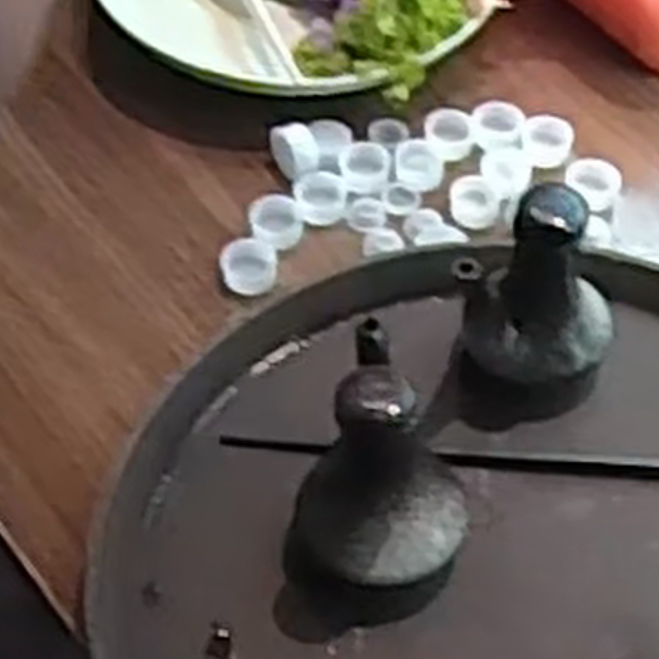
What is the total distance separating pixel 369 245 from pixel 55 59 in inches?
8.48

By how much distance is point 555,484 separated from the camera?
2.019 ft

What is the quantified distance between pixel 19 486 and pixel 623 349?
280 mm

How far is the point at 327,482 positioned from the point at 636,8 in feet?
1.16

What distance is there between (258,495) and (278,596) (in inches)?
1.97

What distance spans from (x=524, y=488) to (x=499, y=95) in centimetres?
26.3

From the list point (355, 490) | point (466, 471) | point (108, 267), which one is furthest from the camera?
point (108, 267)

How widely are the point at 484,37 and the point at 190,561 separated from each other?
0.37m

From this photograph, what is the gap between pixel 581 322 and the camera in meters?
0.63

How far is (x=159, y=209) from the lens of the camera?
0.73 metres

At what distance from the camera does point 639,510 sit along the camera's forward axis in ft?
1.98

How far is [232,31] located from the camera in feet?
2.63

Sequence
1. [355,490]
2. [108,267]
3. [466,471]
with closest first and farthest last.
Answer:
[355,490]
[466,471]
[108,267]

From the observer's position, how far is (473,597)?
1.895 feet

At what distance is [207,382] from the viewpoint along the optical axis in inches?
25.18

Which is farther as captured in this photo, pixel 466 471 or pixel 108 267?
pixel 108 267

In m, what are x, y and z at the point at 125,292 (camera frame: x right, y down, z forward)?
(-0.098, -0.016, 0.697)

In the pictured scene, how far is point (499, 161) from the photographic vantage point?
740mm

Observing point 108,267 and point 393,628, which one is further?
point 108,267

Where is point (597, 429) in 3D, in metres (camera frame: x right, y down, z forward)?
(0.121, 0.045, 0.627)

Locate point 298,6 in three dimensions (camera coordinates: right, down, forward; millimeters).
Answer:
(-16, -177, 815)

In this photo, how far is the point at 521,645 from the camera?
56.1 cm
